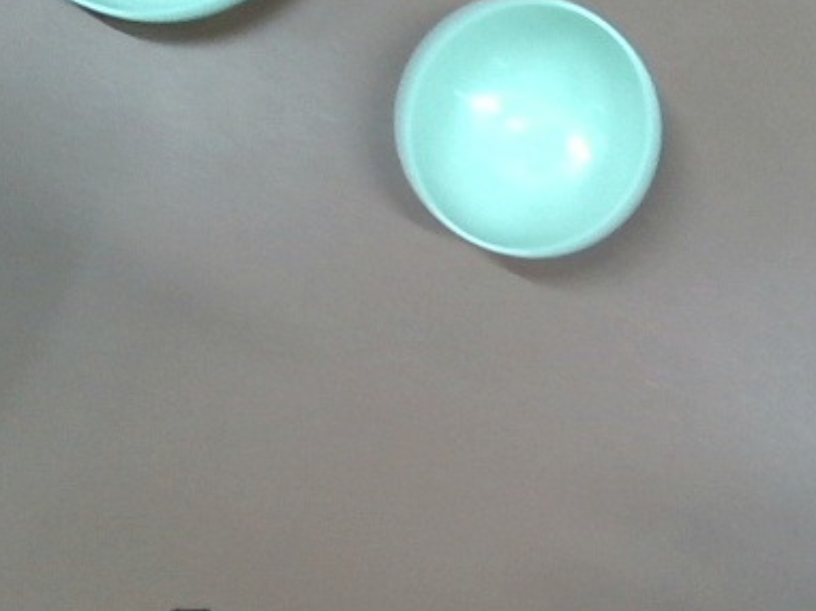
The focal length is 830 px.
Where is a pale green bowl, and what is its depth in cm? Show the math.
Position in the image: (527, 125)
Edges: (469, 243), (586, 9)
Apparent span = √((586 − 469)² + (243 − 9)²) = 262 px
Physical span ≈ 13.7 cm
Distance = focal length × physical span ÷ apparent span = 830 × 13.7 ÷ 262 = 43.4 cm
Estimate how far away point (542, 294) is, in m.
0.494
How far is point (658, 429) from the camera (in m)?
0.501
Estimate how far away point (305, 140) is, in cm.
48.6
